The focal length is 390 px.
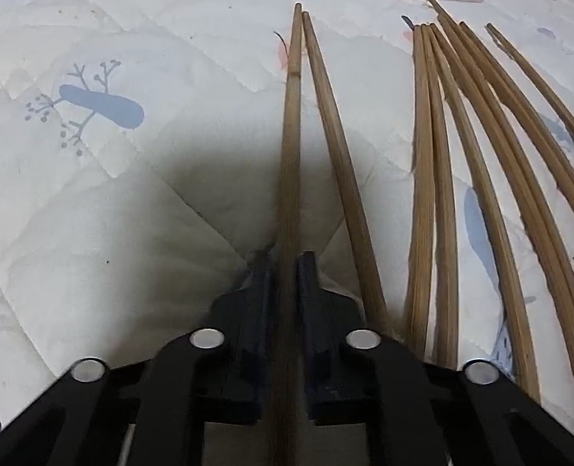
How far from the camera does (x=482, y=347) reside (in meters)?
0.13

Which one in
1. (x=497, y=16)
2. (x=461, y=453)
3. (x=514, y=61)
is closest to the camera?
(x=461, y=453)

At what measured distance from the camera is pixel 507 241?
0.473 feet

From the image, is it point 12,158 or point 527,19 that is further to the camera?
point 527,19

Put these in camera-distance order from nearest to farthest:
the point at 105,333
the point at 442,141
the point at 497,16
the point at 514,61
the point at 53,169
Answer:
the point at 105,333
the point at 53,169
the point at 442,141
the point at 514,61
the point at 497,16

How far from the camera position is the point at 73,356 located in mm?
107

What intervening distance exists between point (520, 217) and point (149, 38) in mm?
204

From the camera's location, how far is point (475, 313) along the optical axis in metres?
0.13

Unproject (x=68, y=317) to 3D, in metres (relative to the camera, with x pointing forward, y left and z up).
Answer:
(0.111, 0.071, -0.031)

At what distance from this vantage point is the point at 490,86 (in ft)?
0.65

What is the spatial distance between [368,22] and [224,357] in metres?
0.21

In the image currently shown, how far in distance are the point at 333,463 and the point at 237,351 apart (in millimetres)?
59

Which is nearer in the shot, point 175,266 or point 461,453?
point 461,453

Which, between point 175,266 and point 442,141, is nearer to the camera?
point 175,266

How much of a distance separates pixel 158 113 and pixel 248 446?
133 mm

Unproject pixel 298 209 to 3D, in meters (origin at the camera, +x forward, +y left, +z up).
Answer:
(0.144, -0.004, 0.009)

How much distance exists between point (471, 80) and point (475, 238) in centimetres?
10.2

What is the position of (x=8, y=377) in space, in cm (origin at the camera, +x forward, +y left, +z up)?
(9.7, 9.0, -5.3)

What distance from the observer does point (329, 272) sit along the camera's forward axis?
5.31 inches

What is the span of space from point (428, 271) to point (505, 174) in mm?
74

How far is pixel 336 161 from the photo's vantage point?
0.15 meters

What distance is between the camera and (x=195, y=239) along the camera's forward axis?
0.433 ft

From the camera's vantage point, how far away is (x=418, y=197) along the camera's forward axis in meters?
0.15
